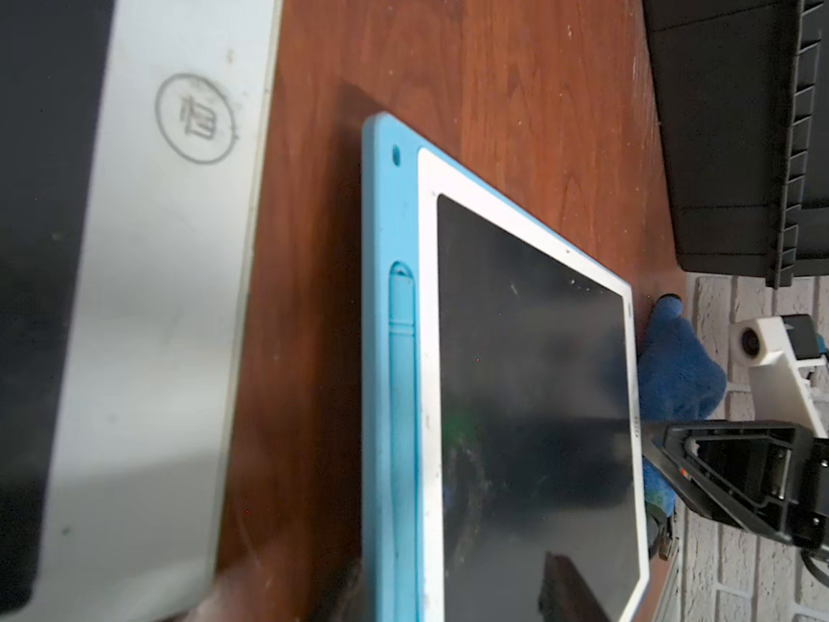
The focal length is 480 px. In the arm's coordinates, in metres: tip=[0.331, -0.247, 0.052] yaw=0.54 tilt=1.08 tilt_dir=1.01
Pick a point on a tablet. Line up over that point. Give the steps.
Tablet: pixel (502, 467)
Going straight down, the gripper lands at: (405, 552)
Offset right in the picture ≈ 0.048 m
Offset up in the picture ≈ 0.000 m
Picture right, in the arm's axes = (cos(yaw), sin(yaw)) = (cos(0.54), sin(0.54)) = (0.858, 0.514)
Picture up, in the arm's axes = (-sin(yaw), cos(yaw)) = (-0.514, 0.858)
Move = offset right × picture right + offset up × picture up = 0.048 × (0.858, 0.514) + 0.000 × (-0.514, 0.858) = (0.041, 0.025) m
New position = tip + move = (0.331, -0.247) + (0.041, 0.025) = (0.372, -0.222) m
Distance to move = √(0.041² + 0.025²) = 0.048 m
Lined up to begin with (within 0.02 m)? 0.048 ≥ 0.02, so no
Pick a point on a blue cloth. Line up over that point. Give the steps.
Blue cloth: pixel (683, 380)
Going straight down, the gripper lands at: (405, 552)
Offset right in the picture ≈ 0.330 m
Offset up in the picture ≈ -0.027 m, ignoring height (the point only appears above the landing spot because of the viewpoint)
Picture right, in the arm's axes = (cos(yaw), sin(yaw)) = (cos(0.54), sin(0.54)) = (0.858, 0.514)
Picture up, in the arm's axes = (-sin(yaw), cos(yaw)) = (-0.514, 0.858)
Move = offset right × picture right + offset up × picture up = 0.330 × (0.858, 0.514) + (-0.027) × (-0.514, 0.858) = (0.297, 0.146) m
New position = tip + move = (0.331, -0.247) + (0.297, 0.146) = (0.628, -0.101) m
Distance to move = √(0.297² + 0.146²) = 0.331 m
Lined up to begin with (within 0.02 m)? 0.331 ≥ 0.02, so no
